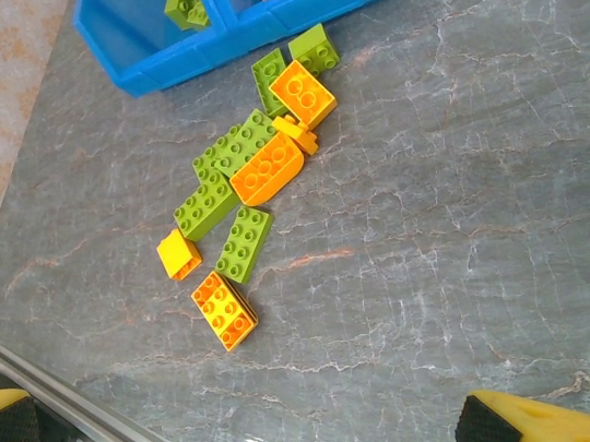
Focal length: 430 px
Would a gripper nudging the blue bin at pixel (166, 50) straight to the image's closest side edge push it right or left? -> left
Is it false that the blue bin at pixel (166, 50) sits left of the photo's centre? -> no
